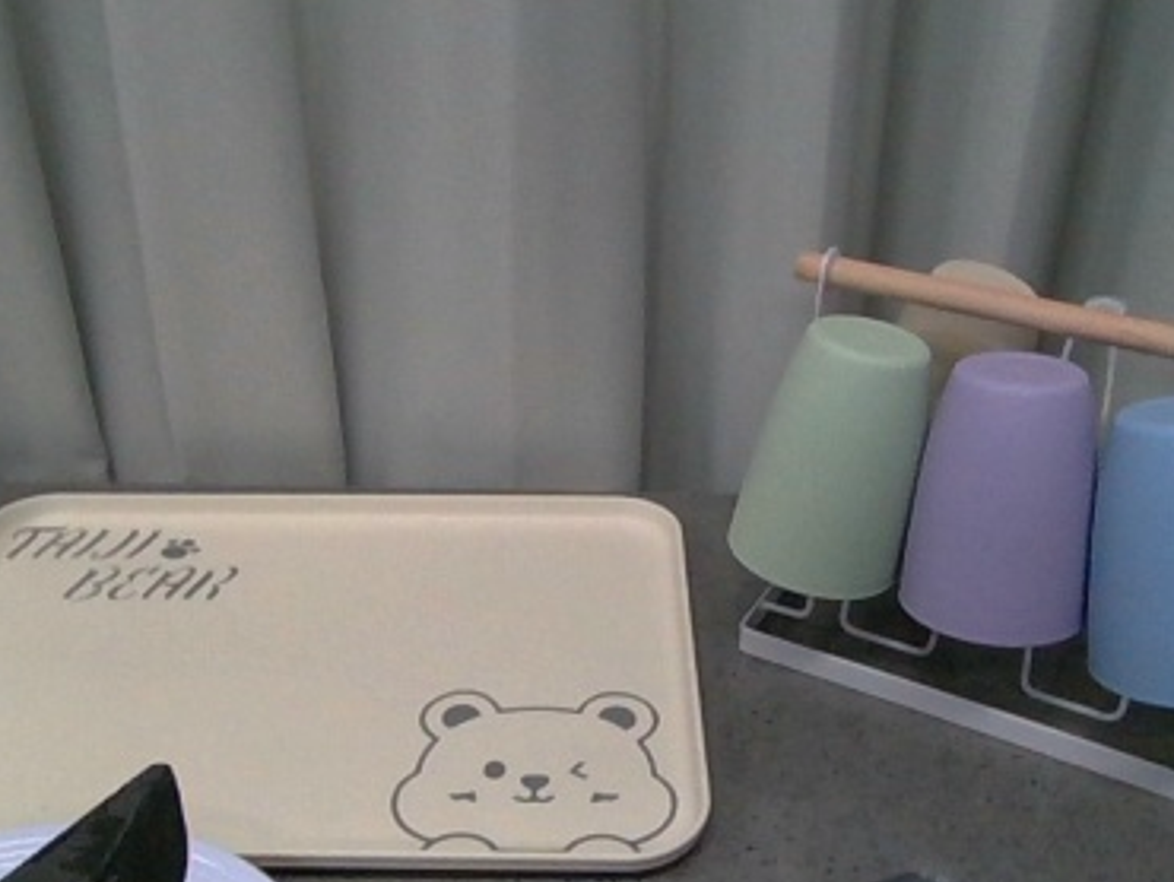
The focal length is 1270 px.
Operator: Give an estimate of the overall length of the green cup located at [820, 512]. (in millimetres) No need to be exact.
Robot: Best guess, 122 millimeters.
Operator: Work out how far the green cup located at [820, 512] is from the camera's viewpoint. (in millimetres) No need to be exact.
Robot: About 540 millimeters.
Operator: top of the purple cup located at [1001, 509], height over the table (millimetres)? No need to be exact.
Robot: It reaches 162 millimeters.
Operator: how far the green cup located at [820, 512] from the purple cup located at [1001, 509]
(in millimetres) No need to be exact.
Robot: Best guess: 76 millimeters.
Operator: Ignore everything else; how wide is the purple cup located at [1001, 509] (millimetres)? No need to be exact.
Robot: Around 67 millimeters, I'd say.
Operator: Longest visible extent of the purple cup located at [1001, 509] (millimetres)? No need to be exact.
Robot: close to 117 millimeters
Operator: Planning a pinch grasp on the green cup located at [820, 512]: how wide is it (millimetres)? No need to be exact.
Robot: I'd put it at 69 millimeters.
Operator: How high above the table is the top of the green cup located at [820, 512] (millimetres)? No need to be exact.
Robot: It reaches 163 millimeters.
